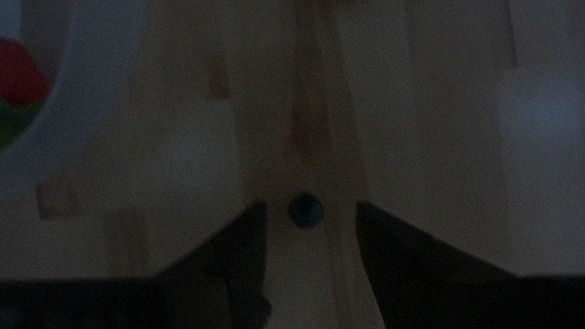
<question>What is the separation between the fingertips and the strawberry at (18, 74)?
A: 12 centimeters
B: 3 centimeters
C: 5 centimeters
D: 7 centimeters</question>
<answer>A</answer>
